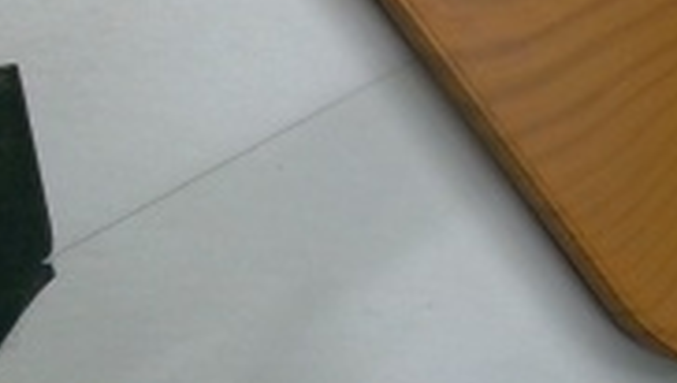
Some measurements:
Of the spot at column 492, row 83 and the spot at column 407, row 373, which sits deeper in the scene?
The spot at column 492, row 83.
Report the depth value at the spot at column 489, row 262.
19.0cm.
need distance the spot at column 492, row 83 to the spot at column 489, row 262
4.7cm.
